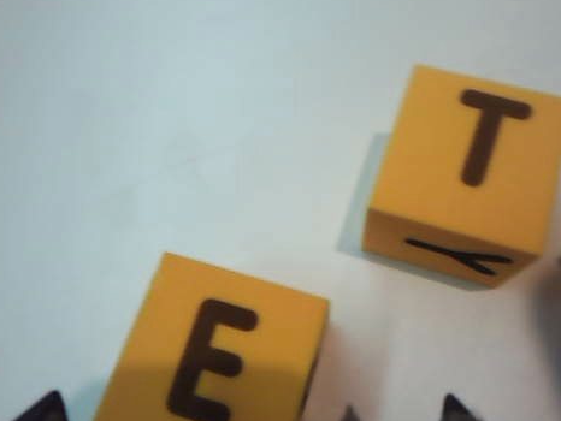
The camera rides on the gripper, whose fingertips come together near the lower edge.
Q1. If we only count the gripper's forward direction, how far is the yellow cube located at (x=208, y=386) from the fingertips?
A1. 3.6cm.

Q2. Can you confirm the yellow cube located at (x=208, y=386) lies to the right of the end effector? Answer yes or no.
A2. No.

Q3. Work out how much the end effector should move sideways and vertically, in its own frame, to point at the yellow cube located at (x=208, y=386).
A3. Left by 1.6cm; down by 3.4cm.

